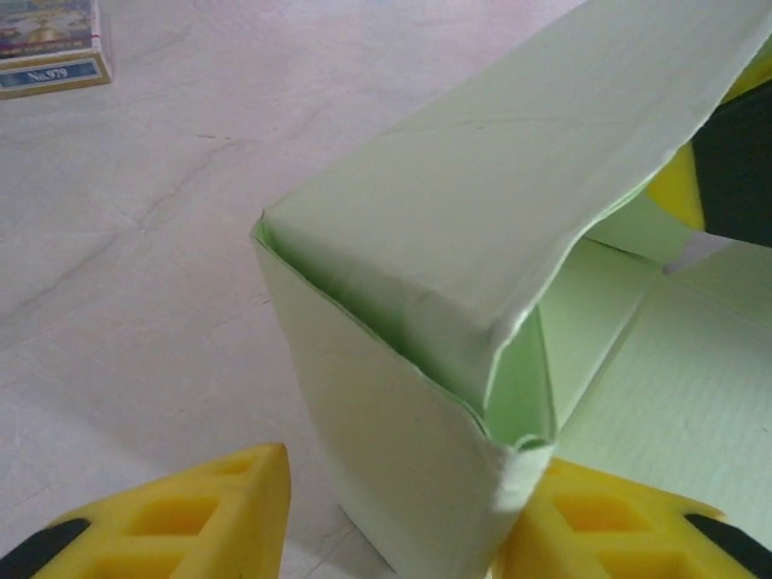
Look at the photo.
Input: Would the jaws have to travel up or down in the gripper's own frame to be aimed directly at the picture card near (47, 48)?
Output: up
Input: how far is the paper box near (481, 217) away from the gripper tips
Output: 5.4 cm
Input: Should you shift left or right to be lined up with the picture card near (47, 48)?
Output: left
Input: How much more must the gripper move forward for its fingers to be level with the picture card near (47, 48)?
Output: 22.5 cm
